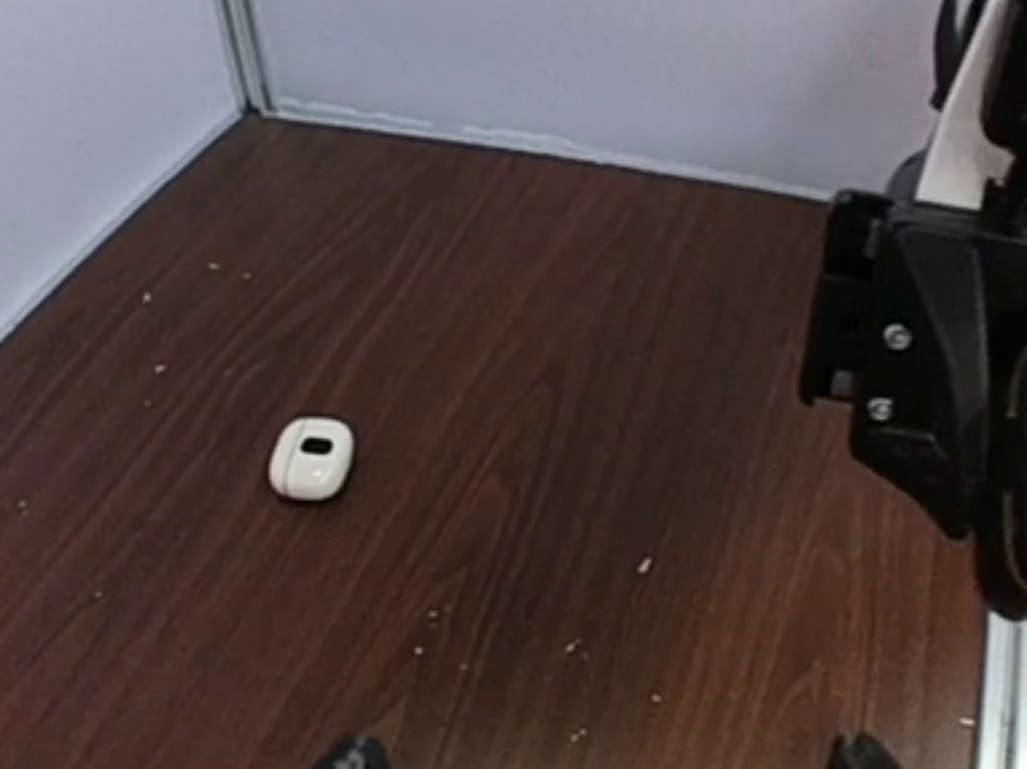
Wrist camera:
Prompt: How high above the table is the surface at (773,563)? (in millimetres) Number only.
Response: 0

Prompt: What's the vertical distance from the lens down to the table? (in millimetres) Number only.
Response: 402

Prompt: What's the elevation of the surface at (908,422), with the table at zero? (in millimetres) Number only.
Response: 237

